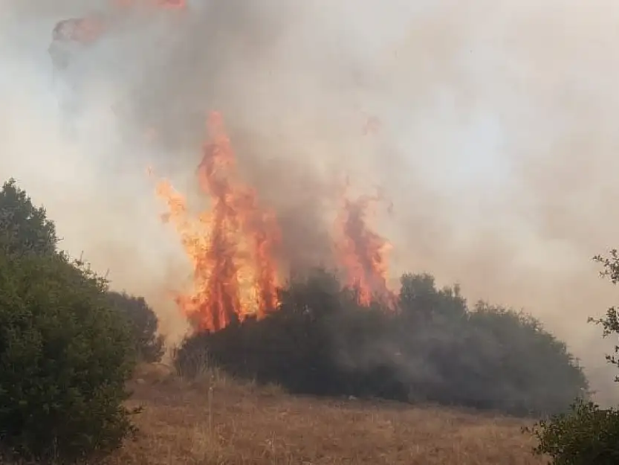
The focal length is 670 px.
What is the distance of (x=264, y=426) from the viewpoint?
779 inches

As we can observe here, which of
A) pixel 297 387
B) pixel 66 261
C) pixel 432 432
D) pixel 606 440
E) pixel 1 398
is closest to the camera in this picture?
pixel 606 440

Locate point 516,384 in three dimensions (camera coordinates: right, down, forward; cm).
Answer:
(1160, 851, 3730)

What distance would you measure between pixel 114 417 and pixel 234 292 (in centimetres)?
2466

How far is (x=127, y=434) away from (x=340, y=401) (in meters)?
18.8

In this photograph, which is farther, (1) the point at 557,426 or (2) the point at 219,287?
(2) the point at 219,287

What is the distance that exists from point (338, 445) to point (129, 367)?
6018mm

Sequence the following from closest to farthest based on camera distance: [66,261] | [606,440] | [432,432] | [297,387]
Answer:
1. [606,440]
2. [66,261]
3. [432,432]
4. [297,387]

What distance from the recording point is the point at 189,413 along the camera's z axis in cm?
2160

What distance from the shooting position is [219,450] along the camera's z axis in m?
15.0

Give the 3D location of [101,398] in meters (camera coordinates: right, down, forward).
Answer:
(-4.14, 3.30, 13.55)

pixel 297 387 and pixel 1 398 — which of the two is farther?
pixel 297 387

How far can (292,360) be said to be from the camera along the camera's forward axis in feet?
122

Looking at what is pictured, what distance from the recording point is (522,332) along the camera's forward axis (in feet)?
130

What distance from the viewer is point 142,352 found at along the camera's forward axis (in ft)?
124

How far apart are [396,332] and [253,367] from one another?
8.33 m

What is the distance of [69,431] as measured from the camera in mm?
13417

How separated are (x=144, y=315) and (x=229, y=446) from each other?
94.0ft

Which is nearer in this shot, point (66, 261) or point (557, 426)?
point (557, 426)

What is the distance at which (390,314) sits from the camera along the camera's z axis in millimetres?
39190

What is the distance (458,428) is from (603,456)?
15.2 m

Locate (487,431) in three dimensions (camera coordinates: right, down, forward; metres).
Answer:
(5.86, 6.51, 21.85)

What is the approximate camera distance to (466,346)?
124 ft
